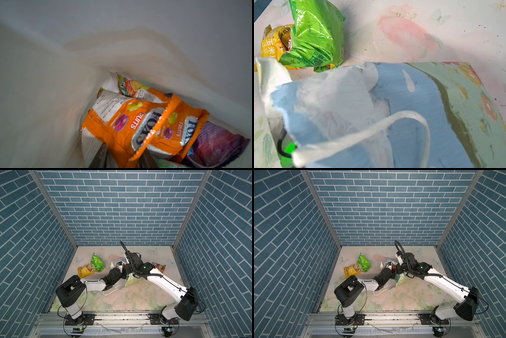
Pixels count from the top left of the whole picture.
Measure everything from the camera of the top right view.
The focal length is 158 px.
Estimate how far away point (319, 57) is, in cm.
32.5
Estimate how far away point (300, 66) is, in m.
0.323
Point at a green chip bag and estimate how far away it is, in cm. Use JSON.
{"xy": [313, 28], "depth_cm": 31.6}
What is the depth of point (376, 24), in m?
0.429
